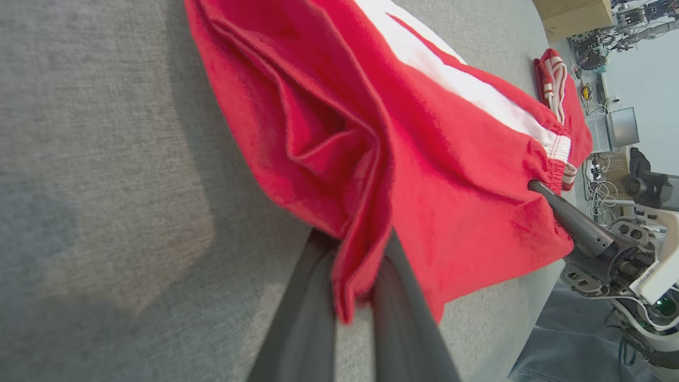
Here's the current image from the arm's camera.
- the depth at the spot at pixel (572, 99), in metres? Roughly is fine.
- Roughly 0.38 m from the viewpoint.
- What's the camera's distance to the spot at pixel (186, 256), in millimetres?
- Roughly 100 mm.
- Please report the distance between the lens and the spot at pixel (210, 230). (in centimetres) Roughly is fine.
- Close to 11 cm.
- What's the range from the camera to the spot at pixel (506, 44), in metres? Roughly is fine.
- 0.32 m or so.
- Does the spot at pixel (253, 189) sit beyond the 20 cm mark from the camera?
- no
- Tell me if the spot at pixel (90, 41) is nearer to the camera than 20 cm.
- yes
